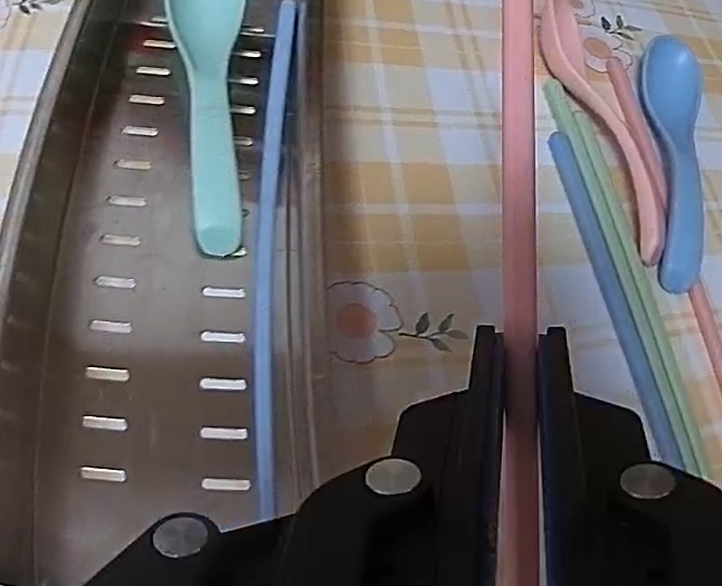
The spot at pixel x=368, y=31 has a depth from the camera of 301 mm.
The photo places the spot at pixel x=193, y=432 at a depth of 205 mm.
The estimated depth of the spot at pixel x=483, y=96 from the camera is 294 mm.
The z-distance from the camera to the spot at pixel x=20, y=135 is 240 mm.
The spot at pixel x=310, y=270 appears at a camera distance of 196 mm.
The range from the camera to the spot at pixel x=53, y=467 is 190 mm.
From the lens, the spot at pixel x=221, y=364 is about 217 mm away.
